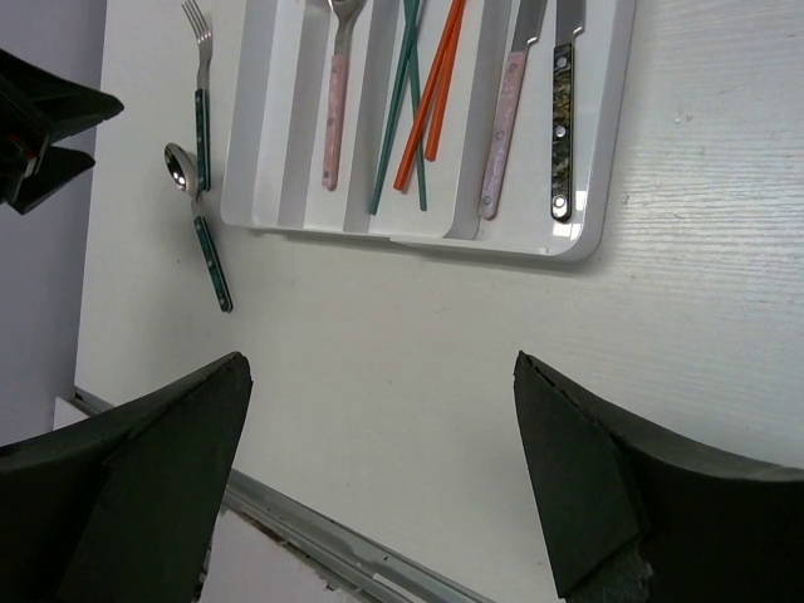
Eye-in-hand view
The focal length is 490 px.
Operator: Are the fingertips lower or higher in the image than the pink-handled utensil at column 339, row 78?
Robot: The fingertips are lower in the image.
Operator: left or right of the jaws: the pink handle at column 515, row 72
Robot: Relative to the end effector, the pink handle at column 515, row 72 falls on the right.
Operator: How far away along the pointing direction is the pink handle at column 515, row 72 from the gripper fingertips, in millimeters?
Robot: To be level with the pink handle at column 515, row 72, the gripper must still advance 262 mm.
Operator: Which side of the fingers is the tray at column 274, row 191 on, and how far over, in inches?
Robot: The horizontal offset in the image from the tool tip to the tray at column 274, row 191 is 5 in left.
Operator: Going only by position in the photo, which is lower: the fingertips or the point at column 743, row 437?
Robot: In the photo, the point at column 743, row 437 appears lower than the fingertips.
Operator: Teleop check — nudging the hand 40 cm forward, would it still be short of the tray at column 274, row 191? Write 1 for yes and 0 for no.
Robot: 0
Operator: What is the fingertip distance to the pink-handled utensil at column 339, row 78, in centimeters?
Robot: The pink-handled utensil at column 339, row 78 is located 36 cm from the end effector's fingertips.
